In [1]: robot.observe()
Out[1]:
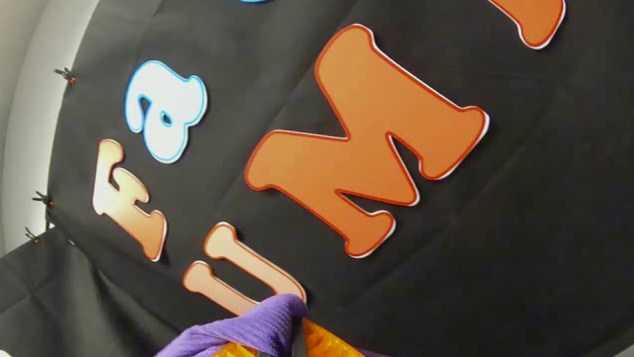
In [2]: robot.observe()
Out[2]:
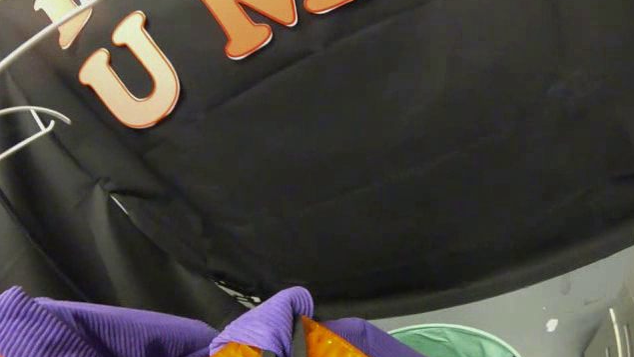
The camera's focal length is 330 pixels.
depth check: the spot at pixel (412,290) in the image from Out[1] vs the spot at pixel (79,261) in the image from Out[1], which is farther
Farther: the spot at pixel (79,261) in the image from Out[1]
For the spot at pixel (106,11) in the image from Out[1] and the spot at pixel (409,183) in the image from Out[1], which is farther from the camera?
The spot at pixel (106,11) in the image from Out[1] lies farther out.
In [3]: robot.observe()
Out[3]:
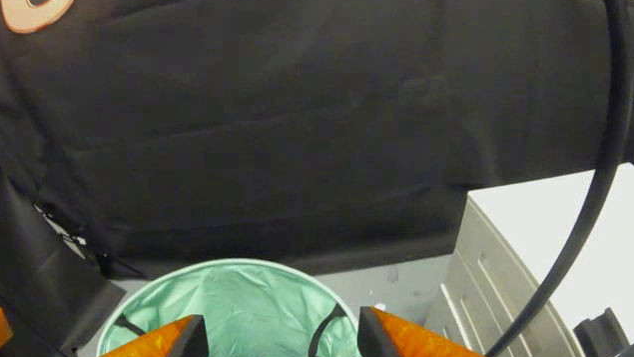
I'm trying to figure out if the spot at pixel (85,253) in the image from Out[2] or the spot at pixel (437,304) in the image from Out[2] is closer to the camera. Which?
The spot at pixel (85,253) in the image from Out[2] is closest.
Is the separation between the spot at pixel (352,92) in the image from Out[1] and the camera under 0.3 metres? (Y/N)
N
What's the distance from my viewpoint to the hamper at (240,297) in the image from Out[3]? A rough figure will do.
0.61 metres, roughly.
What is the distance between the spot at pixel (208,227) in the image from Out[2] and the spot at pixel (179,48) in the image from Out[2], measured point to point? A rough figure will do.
0.66 metres or so.
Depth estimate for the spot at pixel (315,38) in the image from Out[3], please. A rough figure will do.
0.74 metres.
